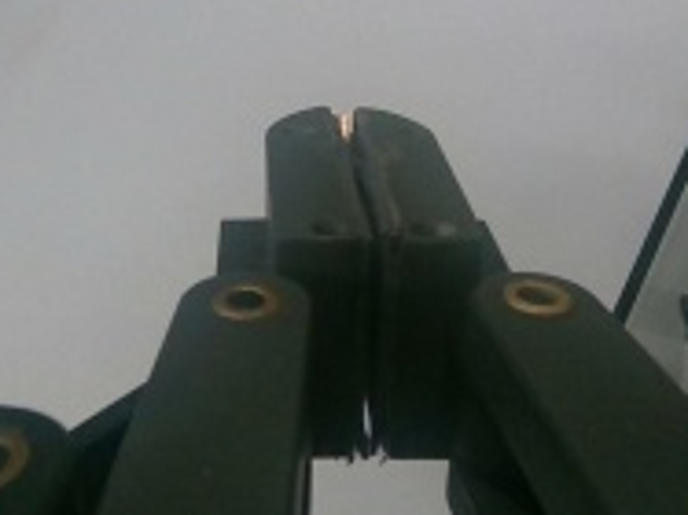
front-most of point (x=112, y=49), point (x=321, y=498): Point (x=321, y=498).
direct distance point (x=112, y=49)–point (x=163, y=130): 2.9 inches.
range point (x=321, y=498) to point (x=645, y=248): 3.6 inches.
extra depth of point (x=285, y=9) over point (x=645, y=248): 6.3 inches.
camera-nearest of point (x=288, y=369) and point (x=200, y=167): Point (x=288, y=369).
